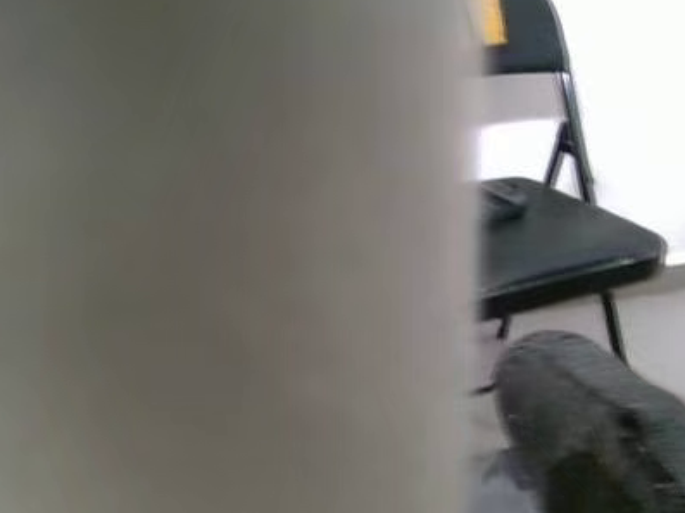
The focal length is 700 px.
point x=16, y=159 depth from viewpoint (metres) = 0.057
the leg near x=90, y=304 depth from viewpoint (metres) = 0.054
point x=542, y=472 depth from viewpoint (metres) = 0.077
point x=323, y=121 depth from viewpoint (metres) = 0.070
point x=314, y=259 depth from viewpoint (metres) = 0.065
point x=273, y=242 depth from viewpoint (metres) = 0.061
